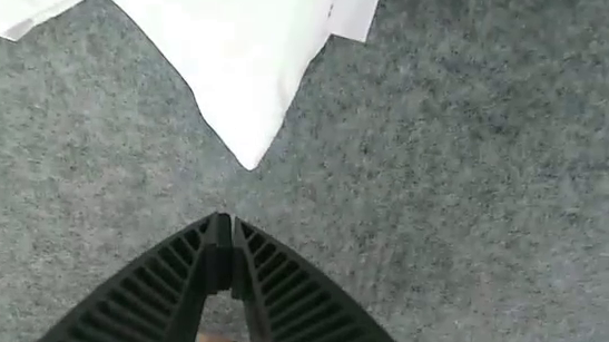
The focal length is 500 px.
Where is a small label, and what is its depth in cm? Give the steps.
Location: (353, 10)
Edge pixels: (332, 8), (371, 20)
Span in the image = √((371 - 332)² + (20 - 8)²) = 41 px
True span ≈ 1.7 cm
Depth = focal length × true span / span in the image = 500 × 1.7 / 41 = 20.7 cm
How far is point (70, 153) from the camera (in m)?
0.22
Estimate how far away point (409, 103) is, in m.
0.21
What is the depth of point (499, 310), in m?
0.25
